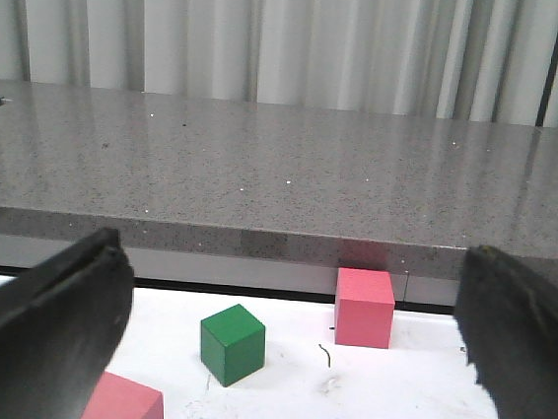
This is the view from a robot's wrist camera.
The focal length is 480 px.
Q: If tape were laid horizontally from the left edge of the picture, which would it reach using less tape, the pink cube near (366, 303) or the green cube near (232, 334)?
A: the green cube
Q: If the image were flipped vertically, which would be further left, the pink cube near (366, 303) or the green cube near (232, 334)?
A: the green cube
